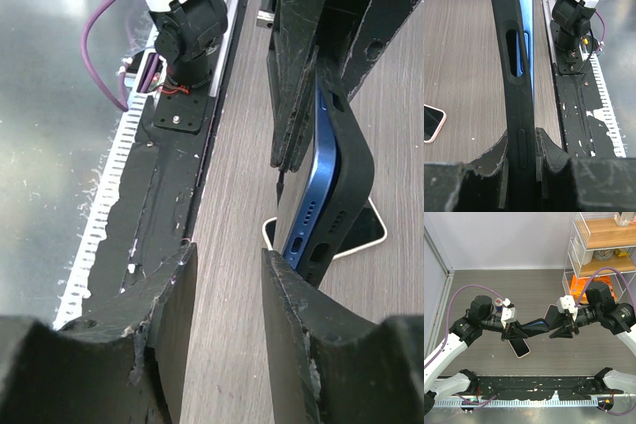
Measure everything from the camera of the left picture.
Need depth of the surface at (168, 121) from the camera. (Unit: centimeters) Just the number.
55.6

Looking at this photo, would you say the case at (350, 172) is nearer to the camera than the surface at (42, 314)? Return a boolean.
true

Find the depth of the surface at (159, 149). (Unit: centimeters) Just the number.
54.6

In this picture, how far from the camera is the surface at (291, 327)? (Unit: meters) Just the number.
0.073

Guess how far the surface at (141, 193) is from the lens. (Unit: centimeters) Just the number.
52.2

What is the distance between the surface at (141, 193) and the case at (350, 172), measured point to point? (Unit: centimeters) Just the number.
42.3

